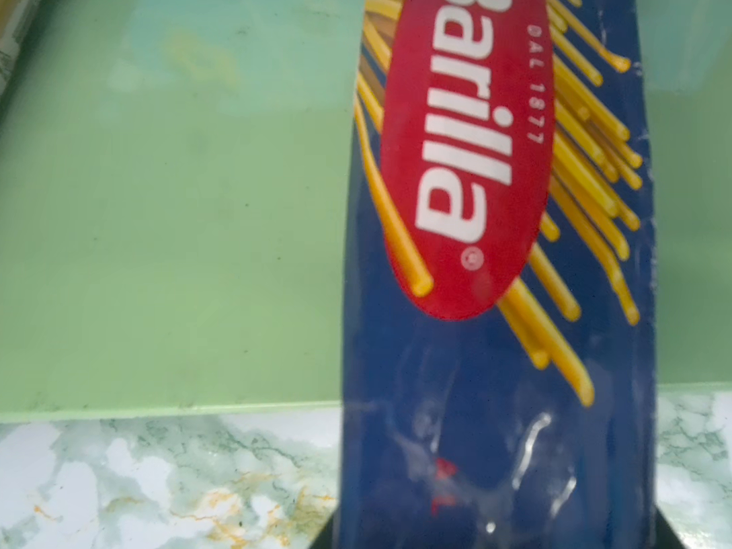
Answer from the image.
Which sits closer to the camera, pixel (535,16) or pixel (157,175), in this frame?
pixel (535,16)
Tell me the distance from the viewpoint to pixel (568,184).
0.066 m
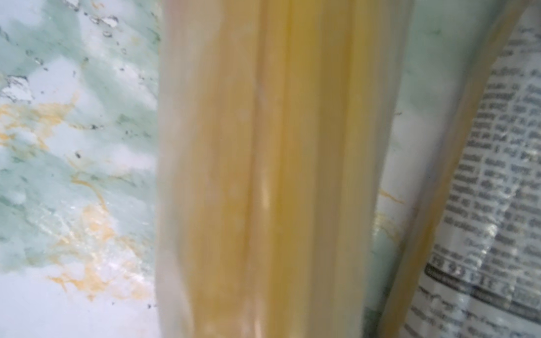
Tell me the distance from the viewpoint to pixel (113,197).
0.118 m
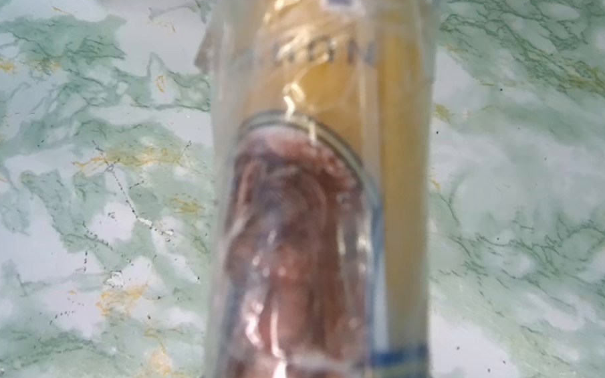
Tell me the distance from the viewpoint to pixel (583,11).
0.272 m
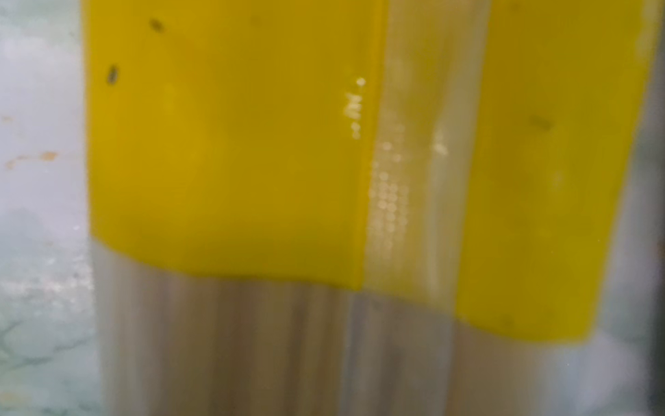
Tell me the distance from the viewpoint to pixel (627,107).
0.084 m
